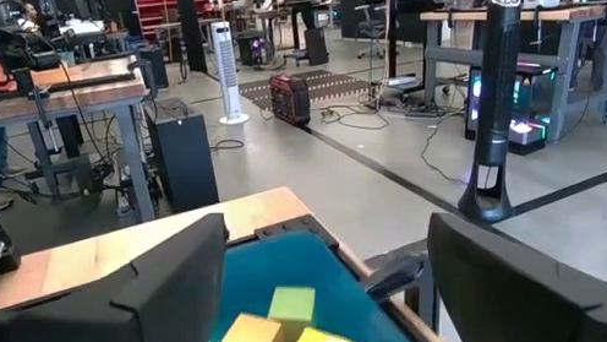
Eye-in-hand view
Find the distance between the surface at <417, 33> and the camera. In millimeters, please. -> 4110 mm
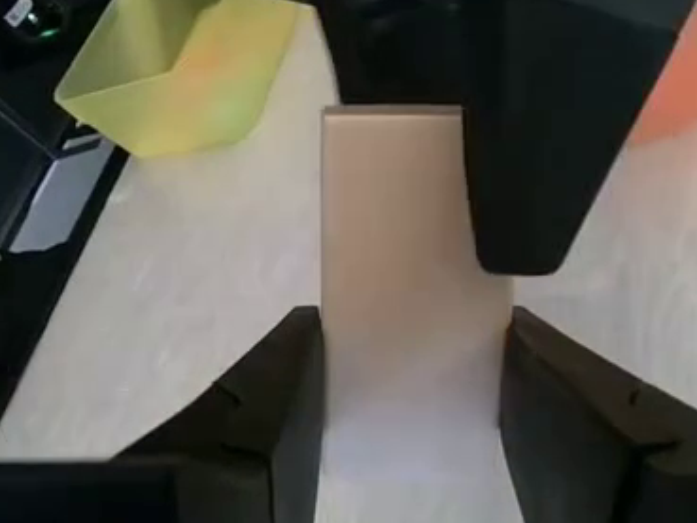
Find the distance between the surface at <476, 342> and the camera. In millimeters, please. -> 100 mm
